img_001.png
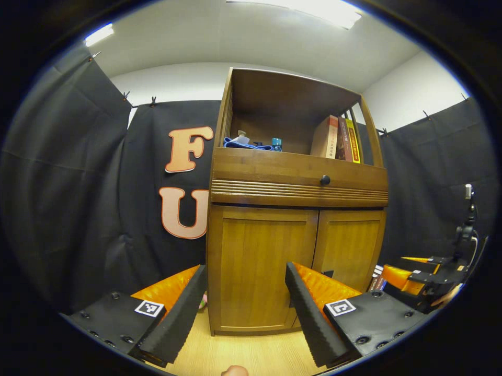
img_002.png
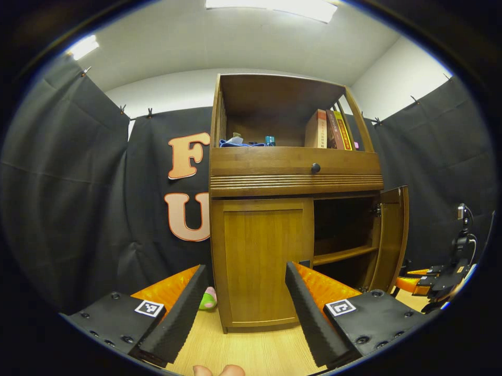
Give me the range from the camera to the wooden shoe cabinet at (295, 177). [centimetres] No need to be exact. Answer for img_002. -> Approximately 44cm.
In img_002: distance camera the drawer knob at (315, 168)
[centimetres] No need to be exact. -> Approximately 43cm.
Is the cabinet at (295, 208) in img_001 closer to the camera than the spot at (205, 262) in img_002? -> Yes.
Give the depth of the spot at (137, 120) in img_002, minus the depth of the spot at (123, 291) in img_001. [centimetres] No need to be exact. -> 45cm.
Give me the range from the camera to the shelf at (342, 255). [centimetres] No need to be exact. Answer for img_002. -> Approximately 46cm.
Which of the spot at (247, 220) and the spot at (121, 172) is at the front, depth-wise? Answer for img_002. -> The spot at (247, 220).
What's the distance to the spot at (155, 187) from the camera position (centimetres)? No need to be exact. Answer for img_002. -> Approximately 92cm.
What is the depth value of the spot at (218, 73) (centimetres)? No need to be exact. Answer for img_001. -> Approximately 138cm.
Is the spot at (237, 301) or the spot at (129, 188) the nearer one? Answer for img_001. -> The spot at (237, 301).
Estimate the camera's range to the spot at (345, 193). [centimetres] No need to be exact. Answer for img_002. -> Approximately 45cm.
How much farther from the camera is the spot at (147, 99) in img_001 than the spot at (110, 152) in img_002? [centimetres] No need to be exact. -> 33cm.
